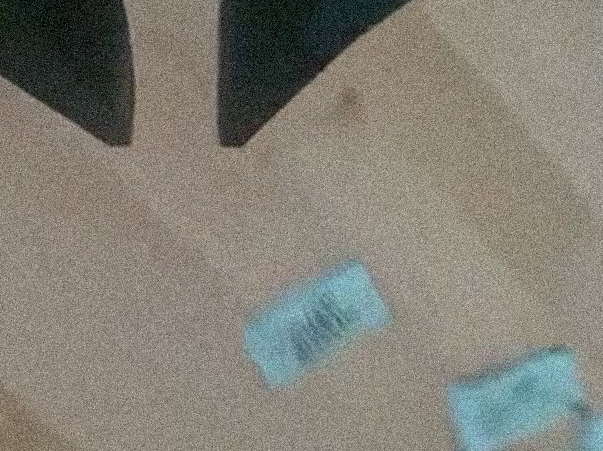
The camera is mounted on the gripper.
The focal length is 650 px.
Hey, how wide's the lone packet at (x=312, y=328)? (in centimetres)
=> 3 cm
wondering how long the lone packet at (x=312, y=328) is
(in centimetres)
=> 6 cm
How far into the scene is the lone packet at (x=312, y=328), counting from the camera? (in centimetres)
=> 27 cm
